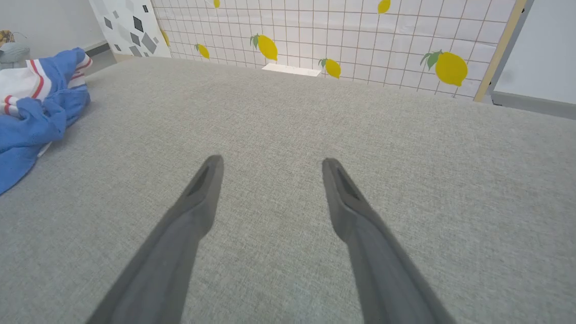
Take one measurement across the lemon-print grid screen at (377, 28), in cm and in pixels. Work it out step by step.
True size ≈ 114.2 cm
Opposite edges: (161, 28), (506, 28)
Apparent size = 506 - 161 = 345 px
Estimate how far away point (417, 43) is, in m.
0.624
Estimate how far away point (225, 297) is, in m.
0.129
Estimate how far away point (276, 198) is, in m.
0.173
